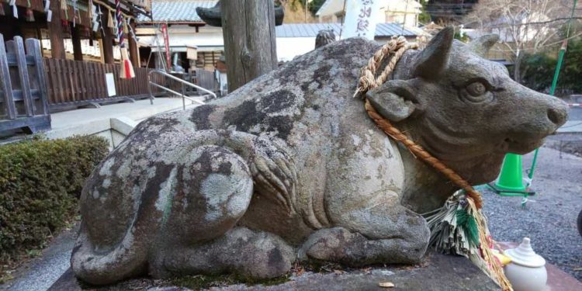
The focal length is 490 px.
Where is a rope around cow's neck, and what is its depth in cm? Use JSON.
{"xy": [388, 126], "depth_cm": 122.8}
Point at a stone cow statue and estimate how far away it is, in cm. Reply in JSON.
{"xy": [303, 168], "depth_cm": 119.9}
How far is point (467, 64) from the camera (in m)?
1.176
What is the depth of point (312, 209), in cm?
120.3
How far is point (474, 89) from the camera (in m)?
1.169
